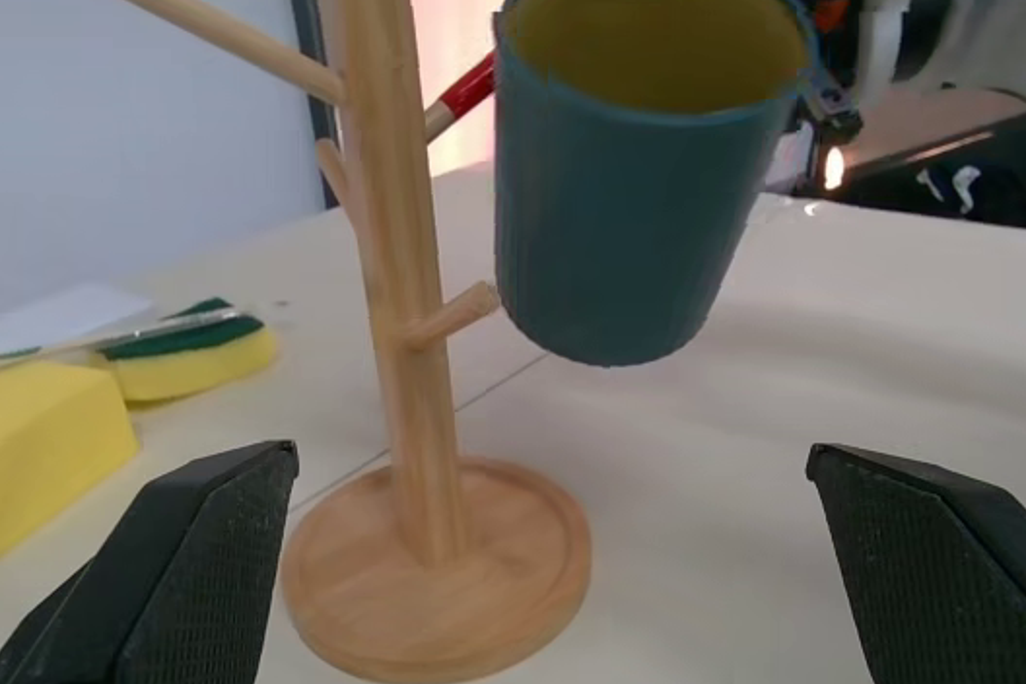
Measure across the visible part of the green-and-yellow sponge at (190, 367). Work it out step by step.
Real size ~ 3.8 cm
Endpoints: (182, 330), (196, 391)
Size in the image = sqrt((196 - 182)**2 + (391 - 330)**2) = 63 px
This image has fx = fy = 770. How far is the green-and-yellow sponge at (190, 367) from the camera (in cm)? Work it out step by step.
Depth = focal length * real size / size in the image = 770 * 3.8 / 63 = 46.4 cm
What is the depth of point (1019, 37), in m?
0.277
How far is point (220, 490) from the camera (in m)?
0.077
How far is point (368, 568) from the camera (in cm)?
31.0
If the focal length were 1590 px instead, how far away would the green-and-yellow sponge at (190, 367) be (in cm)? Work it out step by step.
Depth = focal length * real size / size in the image = 1590 * 3.8 / 63 = 95.9 cm
